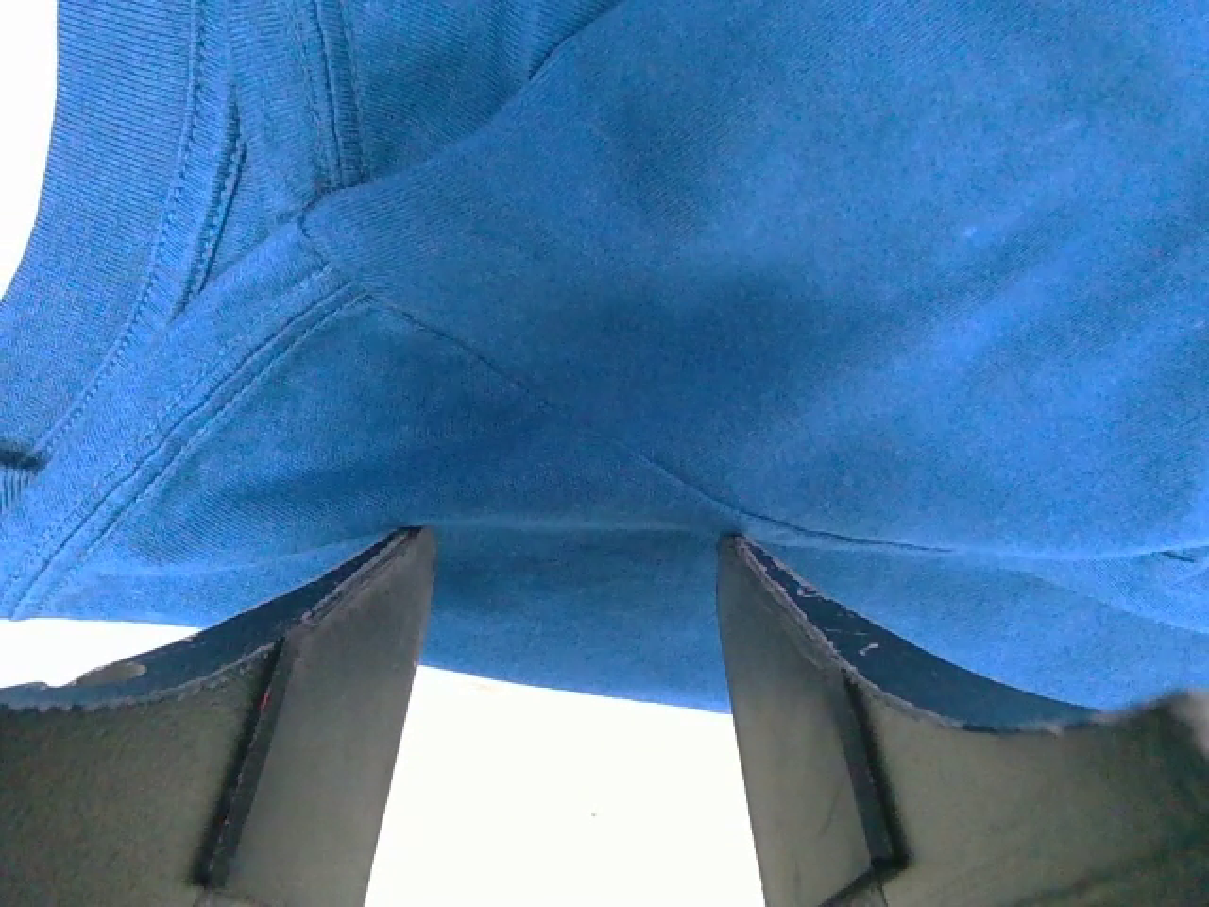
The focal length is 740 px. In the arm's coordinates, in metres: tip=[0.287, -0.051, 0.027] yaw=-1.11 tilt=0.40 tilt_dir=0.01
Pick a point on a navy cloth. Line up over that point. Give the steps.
Navy cloth: at (590, 288)
Spot straight below the gripper: (569, 533)
Offset right in the image ≈ 0.005 m
Offset up in the image ≈ 0.052 m
Image right, in the arm's axes = (cos(yaw), sin(yaw)) = (cos(-1.11), sin(-1.11)) = (0.445, -0.896)
Image up, in the arm's axes = (-sin(yaw), cos(yaw)) = (0.896, 0.445)
Move = offset right * image right + offset up * image up = 0.005 * (0.445, -0.896) + 0.052 * (0.896, 0.445) = (0.049, 0.019) m
New position = tip + move = (0.287, -0.051) + (0.049, 0.019) = (0.336, -0.032) m
Length of the move = sqrt(0.049^2 + 0.019^2) = 0.053 m
Already lined up (within 0.02 m)? 0.053 >= 0.02, so no
